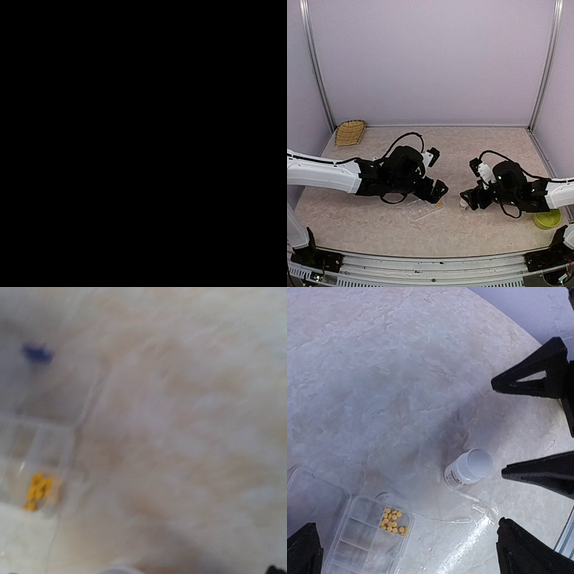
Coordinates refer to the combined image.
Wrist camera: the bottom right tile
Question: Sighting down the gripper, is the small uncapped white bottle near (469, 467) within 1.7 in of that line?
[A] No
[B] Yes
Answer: [A] No

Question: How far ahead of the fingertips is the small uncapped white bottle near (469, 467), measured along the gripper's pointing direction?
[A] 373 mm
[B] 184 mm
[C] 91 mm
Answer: [C] 91 mm

